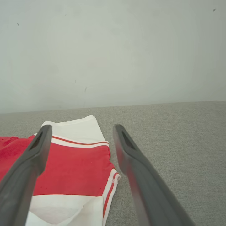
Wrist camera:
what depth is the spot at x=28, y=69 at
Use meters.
approximately 0.51 m

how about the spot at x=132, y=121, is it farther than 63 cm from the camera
no

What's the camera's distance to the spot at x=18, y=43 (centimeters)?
approximately 46 cm

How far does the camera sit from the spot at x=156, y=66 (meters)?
approximately 0.51 m

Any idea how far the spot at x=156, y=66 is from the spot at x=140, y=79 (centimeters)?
approximately 6 cm

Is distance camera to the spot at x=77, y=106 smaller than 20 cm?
no

